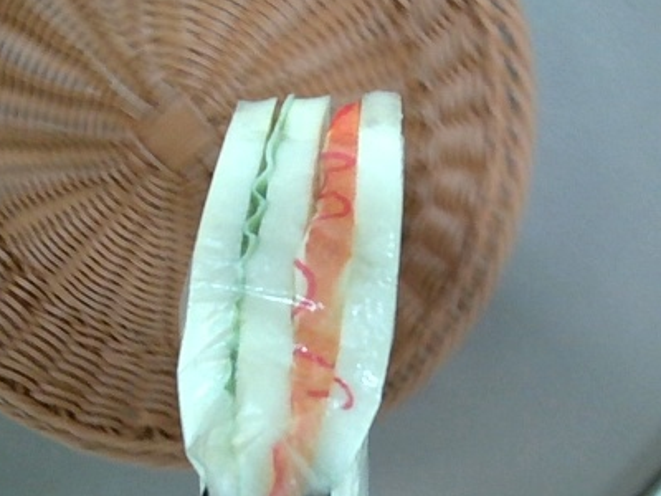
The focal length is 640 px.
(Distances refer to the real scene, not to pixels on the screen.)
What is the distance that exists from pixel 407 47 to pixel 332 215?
156mm

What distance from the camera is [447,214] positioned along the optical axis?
0.273 meters

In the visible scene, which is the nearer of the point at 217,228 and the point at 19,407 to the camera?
the point at 217,228

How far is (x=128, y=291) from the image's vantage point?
1.039ft

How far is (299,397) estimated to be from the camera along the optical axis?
0.130 m

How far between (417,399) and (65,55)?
238 millimetres

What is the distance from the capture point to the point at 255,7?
0.920 ft

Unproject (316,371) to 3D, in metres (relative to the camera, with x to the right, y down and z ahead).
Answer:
(-0.003, 0.026, 0.133)

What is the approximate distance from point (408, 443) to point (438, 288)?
0.375ft

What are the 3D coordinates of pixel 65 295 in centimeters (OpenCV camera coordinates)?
(-13.3, 2.4, 31.8)

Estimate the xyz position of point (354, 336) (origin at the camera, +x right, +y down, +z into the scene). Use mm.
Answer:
(5, 19, 136)

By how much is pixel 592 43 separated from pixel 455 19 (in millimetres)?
76

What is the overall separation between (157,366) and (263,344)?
0.647ft

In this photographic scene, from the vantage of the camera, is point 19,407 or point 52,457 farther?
point 52,457

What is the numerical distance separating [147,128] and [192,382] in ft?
0.632

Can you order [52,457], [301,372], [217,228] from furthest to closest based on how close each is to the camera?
[52,457]
[217,228]
[301,372]

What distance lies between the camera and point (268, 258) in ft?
0.476

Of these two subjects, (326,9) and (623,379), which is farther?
(623,379)

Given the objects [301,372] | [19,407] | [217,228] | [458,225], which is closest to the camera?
[301,372]

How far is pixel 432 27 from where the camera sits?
10.47 inches

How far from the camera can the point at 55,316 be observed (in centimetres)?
31.7

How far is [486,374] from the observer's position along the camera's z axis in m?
0.326

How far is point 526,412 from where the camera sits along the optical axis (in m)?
0.329
